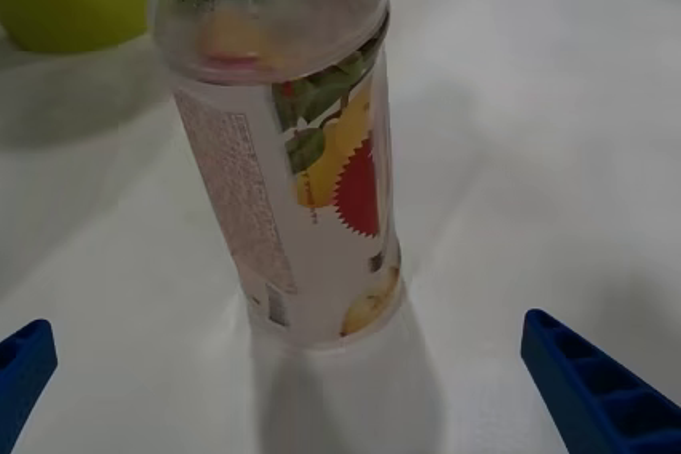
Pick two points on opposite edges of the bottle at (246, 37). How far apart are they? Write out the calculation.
Actual span: about 6.2 cm
Edges: (155, 41), (385, 31)
Apparent span = sqrt((385 - 155)^2 + (41 - 31)^2) = 230 px
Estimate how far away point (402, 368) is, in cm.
24.4
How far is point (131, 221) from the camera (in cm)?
31.8
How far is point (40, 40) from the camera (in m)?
0.44
